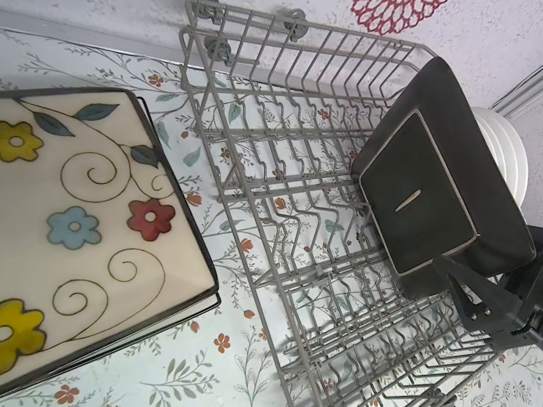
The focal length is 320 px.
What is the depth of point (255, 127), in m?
0.434
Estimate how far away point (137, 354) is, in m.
0.293
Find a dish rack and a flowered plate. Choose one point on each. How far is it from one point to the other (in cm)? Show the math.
Dish rack: at (375, 357), depth ≈ 40.3 cm
Flowered plate: at (46, 258), depth ≈ 25.3 cm
Difference in the image plane ≈ 30.5 cm
Depth difference = 40.3 - 25.3 = 15.0 cm
Distance = √(difference in the image plane² + depth difference²) = √(30.5² + 15.0²) = 34.0 cm
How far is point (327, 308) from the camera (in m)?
0.404
